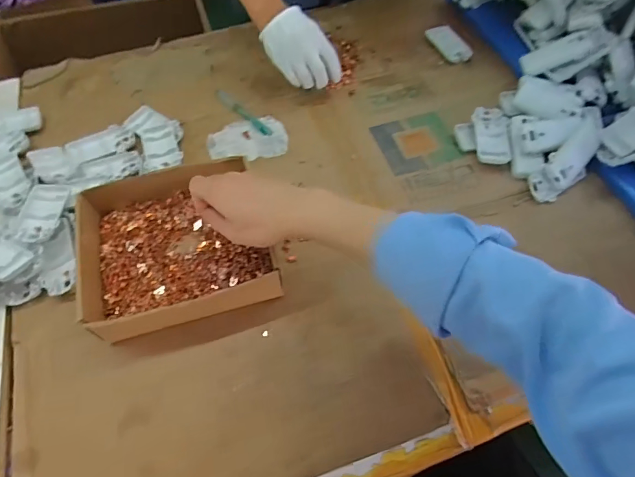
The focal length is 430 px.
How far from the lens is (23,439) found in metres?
0.445

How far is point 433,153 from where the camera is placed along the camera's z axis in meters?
0.613

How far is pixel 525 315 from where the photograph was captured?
0.299 metres

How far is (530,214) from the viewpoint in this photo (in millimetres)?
578

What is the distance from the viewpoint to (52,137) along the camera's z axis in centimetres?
66.0

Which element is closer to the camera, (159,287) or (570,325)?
(570,325)

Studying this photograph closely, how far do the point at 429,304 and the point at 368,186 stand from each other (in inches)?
10.64

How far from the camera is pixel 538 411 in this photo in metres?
0.300

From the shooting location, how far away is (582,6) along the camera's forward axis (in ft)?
1.981

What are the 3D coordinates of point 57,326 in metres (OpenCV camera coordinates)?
(-0.301, 0.102, 0.502)

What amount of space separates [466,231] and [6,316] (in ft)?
1.677

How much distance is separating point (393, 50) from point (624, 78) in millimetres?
342

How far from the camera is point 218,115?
0.663 m

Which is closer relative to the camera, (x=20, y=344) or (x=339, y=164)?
(x=20, y=344)

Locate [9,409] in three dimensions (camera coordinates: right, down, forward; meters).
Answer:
(-0.326, 0.181, 0.459)

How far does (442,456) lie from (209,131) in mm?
521

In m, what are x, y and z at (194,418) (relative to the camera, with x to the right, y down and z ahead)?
(-0.130, 0.190, 0.458)

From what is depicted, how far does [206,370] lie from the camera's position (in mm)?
478

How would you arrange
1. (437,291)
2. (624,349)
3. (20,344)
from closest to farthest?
(624,349) < (437,291) < (20,344)

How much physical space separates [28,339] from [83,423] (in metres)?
0.120

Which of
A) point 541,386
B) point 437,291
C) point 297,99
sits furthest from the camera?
point 297,99

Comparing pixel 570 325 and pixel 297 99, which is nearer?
pixel 570 325

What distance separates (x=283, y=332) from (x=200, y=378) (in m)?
0.103
